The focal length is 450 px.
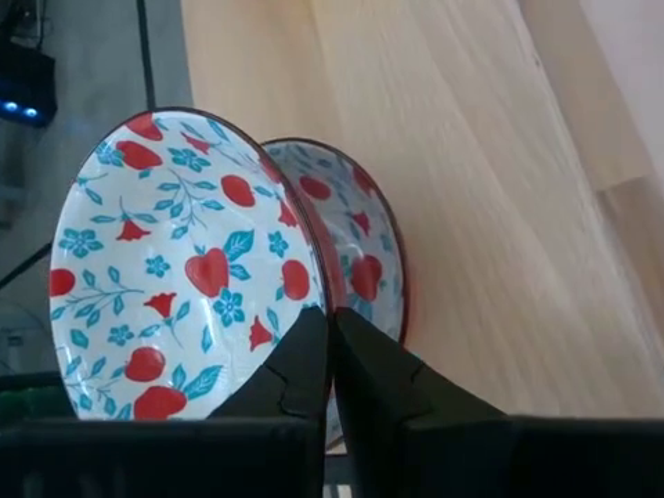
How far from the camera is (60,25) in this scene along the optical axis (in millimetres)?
2915

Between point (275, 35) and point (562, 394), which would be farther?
point (275, 35)

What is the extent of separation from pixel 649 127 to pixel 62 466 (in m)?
0.33

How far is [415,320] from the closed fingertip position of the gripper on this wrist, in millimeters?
88

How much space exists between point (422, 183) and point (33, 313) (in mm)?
3160

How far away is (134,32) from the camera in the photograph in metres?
2.32

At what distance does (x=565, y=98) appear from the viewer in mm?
306

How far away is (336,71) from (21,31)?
3965 mm

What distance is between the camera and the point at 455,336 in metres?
0.18

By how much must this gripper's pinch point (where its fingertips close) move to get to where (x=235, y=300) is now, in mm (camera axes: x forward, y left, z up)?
(41, 33, 2)

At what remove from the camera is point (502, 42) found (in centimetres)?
18.3

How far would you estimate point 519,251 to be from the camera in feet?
0.56

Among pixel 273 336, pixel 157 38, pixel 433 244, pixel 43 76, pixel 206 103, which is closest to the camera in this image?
pixel 273 336

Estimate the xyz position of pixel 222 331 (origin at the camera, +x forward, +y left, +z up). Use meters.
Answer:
(0.152, 0.038, -0.028)

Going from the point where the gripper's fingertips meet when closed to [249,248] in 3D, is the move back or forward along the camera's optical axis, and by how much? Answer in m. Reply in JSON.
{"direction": "forward", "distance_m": 0.037}

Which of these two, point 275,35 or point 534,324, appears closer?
point 534,324

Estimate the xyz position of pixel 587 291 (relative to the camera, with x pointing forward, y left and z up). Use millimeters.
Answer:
(157, -85, -14)

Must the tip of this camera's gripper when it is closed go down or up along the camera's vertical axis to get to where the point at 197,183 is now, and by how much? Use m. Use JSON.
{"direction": "up", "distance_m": 0.042}

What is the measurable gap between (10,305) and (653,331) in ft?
11.72

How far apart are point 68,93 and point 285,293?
3266mm

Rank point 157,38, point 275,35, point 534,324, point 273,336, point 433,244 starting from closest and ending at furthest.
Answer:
point 273,336, point 534,324, point 433,244, point 275,35, point 157,38

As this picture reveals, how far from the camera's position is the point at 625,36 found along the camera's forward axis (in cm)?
29.1

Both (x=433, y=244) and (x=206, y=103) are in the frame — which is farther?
(x=206, y=103)

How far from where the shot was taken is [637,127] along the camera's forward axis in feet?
0.93

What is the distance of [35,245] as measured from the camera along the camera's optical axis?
2.77 meters

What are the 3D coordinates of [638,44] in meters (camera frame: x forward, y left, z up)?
(0.287, -0.183, 0.123)

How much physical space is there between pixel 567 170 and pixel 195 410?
0.501 ft
